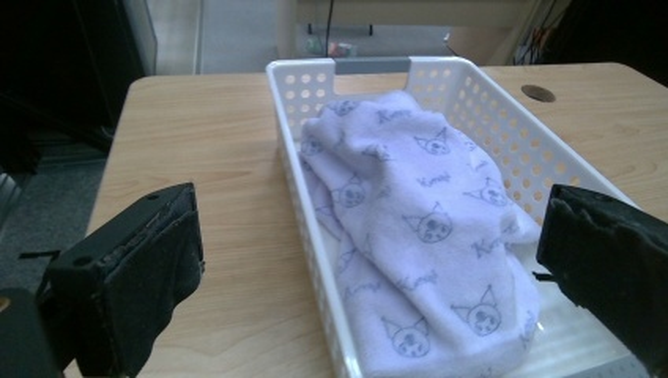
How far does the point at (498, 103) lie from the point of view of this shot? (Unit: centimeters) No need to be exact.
31
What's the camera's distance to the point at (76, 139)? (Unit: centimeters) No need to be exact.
117
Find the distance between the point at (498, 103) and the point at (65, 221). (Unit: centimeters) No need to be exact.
123
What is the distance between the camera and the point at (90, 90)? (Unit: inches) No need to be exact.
44
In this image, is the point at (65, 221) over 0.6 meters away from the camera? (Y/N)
Y.
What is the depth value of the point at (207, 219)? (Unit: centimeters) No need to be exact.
27
